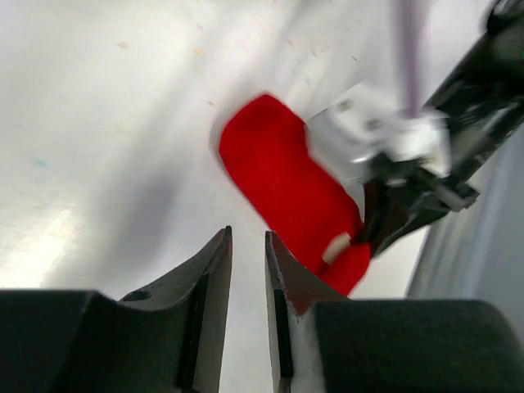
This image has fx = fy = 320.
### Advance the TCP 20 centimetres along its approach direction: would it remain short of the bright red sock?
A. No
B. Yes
A

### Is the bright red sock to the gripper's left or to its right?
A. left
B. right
B

